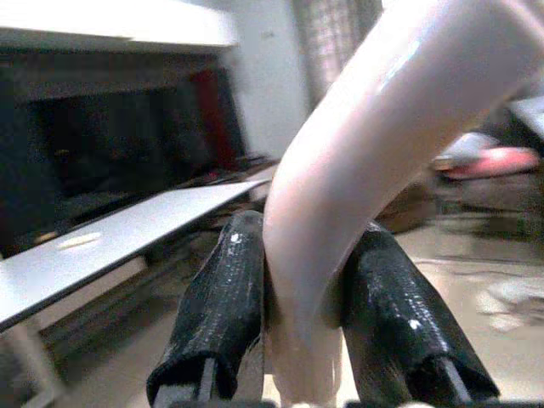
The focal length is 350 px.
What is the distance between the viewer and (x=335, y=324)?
76 mm

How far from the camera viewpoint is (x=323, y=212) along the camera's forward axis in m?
0.061

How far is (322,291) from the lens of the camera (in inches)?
2.68

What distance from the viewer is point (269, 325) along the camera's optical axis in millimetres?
76

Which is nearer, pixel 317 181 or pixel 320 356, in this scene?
pixel 317 181

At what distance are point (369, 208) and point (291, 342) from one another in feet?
0.117

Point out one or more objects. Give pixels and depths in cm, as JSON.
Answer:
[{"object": "curved pink dustpan handle", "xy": [356, 161], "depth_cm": 5.8}]

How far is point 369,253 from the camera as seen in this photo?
0.067 m

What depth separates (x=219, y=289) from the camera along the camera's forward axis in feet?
0.191

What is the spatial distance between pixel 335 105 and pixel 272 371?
6.5 cm

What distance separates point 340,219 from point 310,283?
1.5 cm

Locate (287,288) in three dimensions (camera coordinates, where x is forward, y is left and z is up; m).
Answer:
(0.068, -0.003, -0.017)

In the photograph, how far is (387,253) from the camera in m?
0.067

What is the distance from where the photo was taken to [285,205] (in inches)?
2.55

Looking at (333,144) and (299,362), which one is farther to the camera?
(299,362)

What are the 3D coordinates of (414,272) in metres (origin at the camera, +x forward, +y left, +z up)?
(0.063, -0.026, -0.013)
